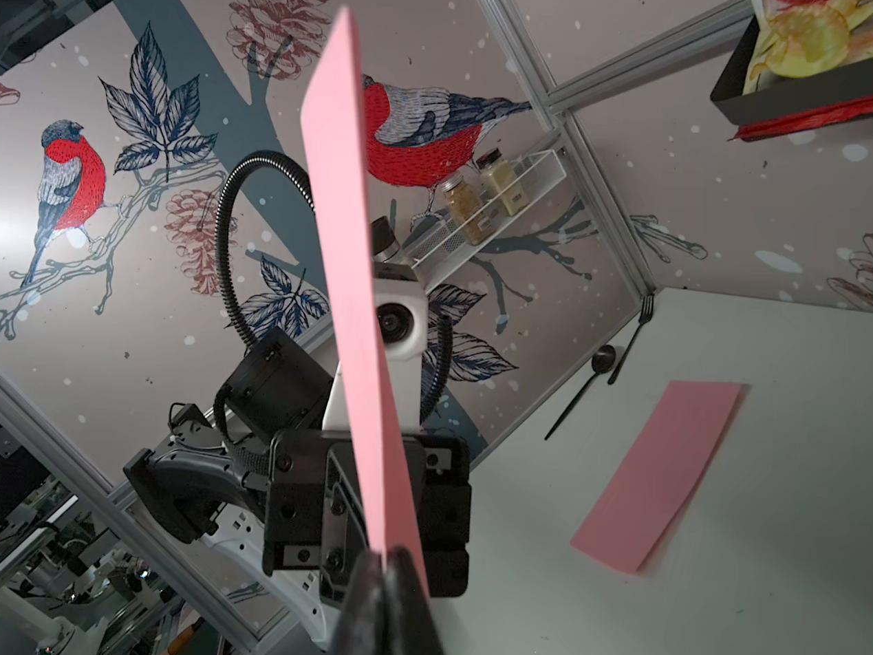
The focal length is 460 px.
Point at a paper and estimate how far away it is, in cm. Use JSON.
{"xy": [662, 467], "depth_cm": 62.3}
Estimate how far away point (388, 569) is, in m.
0.084
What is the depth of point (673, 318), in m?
0.839
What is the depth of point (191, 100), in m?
0.743
